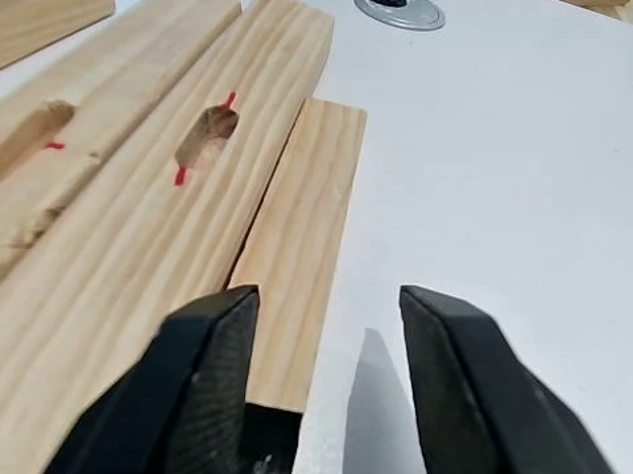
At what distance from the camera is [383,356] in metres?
0.107

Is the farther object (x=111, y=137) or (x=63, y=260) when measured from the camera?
(x=111, y=137)

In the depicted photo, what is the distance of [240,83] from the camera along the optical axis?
151 mm

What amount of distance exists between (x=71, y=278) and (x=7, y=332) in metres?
0.016

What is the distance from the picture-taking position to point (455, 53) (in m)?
0.231

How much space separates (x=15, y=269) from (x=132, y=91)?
7.1 centimetres

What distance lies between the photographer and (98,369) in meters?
0.080

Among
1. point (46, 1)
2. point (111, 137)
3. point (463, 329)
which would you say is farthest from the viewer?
point (46, 1)

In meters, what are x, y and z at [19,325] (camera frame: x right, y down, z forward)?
(-0.060, 0.018, 0.081)

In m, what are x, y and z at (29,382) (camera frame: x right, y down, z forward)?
(-0.054, 0.028, 0.075)

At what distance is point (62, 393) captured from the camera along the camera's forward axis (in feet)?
0.248

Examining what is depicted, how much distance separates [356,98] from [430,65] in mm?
58

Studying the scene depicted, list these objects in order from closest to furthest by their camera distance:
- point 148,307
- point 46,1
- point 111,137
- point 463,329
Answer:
point 463,329 < point 148,307 < point 111,137 < point 46,1

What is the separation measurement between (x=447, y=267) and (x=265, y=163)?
0.068 metres

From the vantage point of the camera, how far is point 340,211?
0.423 ft

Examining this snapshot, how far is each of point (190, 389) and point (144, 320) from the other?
0.037m

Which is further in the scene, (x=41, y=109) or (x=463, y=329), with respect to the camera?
(x=41, y=109)

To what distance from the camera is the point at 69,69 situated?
0.444 ft

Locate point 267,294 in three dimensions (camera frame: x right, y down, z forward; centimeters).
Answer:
(-1.3, 1.5, 10.6)

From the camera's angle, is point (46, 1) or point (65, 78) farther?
point (46, 1)

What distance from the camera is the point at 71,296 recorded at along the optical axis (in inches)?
3.48

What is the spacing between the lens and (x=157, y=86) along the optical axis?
0.456 feet

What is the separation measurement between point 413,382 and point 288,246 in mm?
52
